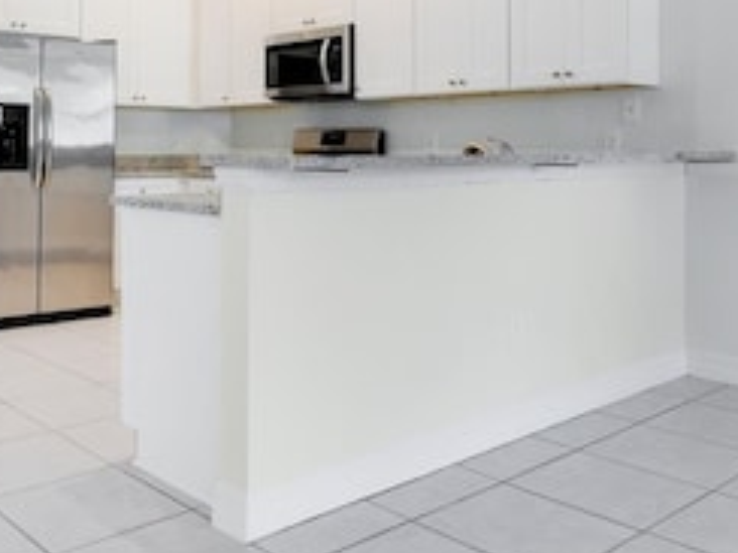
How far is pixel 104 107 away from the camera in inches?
206

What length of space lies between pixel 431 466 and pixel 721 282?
2.01 meters

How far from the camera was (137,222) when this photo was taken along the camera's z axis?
2.86 m

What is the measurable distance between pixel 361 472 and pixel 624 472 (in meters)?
0.92

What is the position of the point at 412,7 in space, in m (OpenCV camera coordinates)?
(0.24, -1.58, 4.90)

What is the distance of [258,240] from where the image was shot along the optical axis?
237 centimetres

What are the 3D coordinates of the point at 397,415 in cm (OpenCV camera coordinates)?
(7, 43, 289)

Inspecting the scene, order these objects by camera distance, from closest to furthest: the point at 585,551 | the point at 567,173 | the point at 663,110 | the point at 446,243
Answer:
1. the point at 585,551
2. the point at 446,243
3. the point at 567,173
4. the point at 663,110

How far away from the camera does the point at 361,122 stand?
579cm

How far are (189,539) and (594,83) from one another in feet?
9.53

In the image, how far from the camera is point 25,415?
3.39 m

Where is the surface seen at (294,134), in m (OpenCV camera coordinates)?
(-0.54, -1.02, 5.98)

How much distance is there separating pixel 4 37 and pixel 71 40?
0.44 metres

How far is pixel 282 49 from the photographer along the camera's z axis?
5.60 metres

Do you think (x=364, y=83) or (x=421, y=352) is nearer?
(x=421, y=352)

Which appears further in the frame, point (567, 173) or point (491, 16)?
point (491, 16)

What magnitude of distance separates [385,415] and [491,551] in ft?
1.75

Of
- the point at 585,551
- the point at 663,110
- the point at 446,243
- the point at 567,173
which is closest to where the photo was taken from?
the point at 585,551

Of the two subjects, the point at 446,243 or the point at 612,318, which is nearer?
the point at 446,243

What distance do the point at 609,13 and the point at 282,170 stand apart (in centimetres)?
235

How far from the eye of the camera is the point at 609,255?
3.85 metres

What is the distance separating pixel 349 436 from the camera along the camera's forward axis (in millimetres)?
2725

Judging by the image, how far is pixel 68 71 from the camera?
16.5ft
